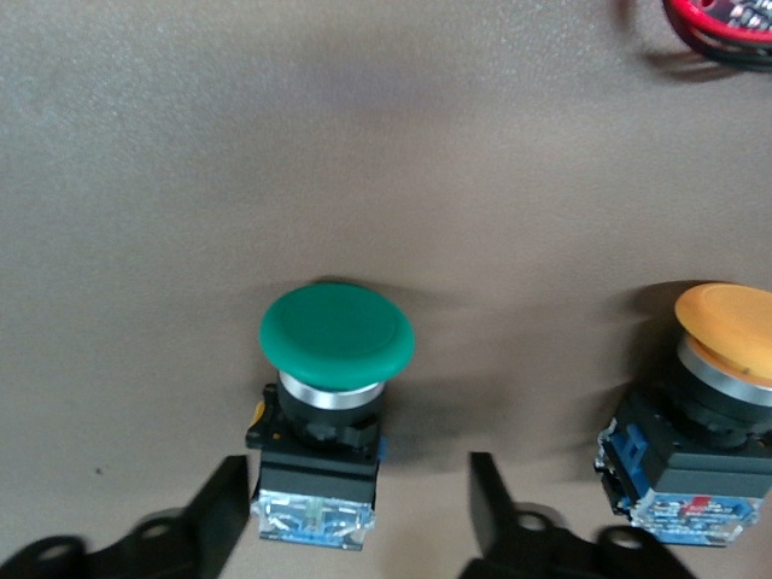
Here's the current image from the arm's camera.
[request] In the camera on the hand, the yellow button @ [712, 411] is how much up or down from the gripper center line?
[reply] up by 0.034 meters
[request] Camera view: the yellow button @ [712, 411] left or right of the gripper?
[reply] right
